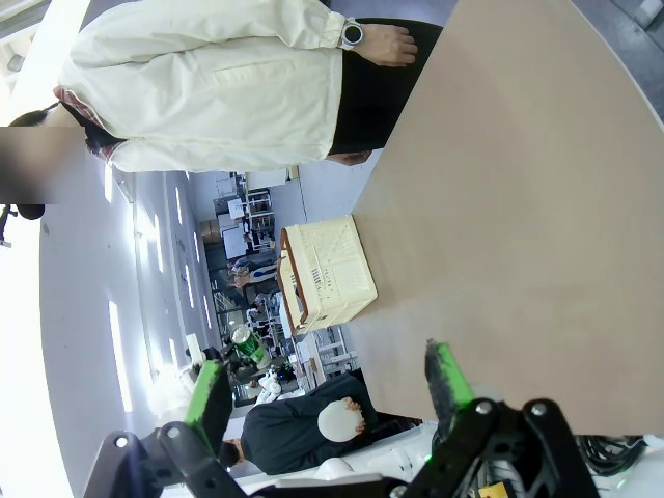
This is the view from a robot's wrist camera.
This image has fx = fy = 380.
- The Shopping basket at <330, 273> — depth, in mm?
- 989 millimetres
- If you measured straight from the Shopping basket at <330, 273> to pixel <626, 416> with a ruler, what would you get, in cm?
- 78.0 centimetres
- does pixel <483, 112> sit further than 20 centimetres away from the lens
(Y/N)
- Y
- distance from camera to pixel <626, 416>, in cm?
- 29.9 centimetres
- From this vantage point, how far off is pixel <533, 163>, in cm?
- 39.4 centimetres
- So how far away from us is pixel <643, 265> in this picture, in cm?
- 27.2 centimetres
